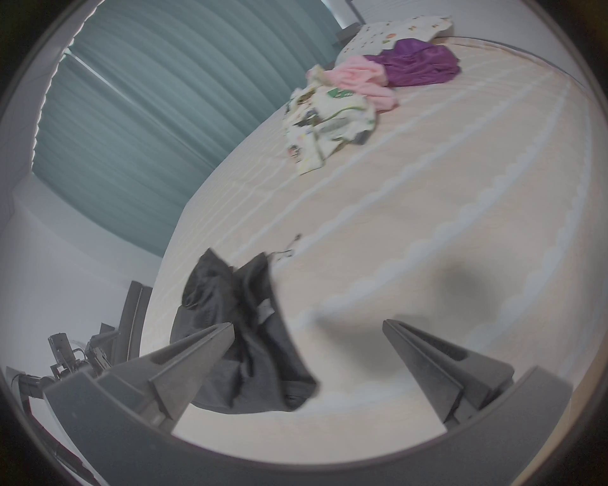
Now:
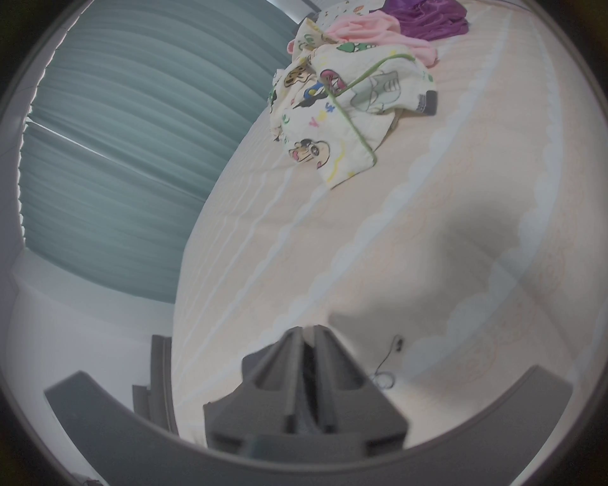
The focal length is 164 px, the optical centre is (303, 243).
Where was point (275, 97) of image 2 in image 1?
[288, 110]
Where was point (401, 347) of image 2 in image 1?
[299, 238]
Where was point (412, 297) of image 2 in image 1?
[309, 220]
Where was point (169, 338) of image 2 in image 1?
[149, 288]
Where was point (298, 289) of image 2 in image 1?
[267, 220]
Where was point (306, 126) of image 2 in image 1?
[295, 138]
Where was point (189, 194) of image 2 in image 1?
[199, 155]
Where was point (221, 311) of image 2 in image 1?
[216, 240]
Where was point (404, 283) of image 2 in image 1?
[308, 215]
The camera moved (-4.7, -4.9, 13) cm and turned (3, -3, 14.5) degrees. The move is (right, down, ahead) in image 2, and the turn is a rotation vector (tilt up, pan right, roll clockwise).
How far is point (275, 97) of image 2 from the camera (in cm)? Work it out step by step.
Match in image 1: (288, 110)
Lens distortion: too large to triangulate
Estimated depth ≈ 19.5 cm
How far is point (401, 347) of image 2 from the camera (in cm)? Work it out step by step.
Match in image 1: (299, 238)
Lens distortion: too large to triangulate
Estimated depth ≈ 7.0 cm
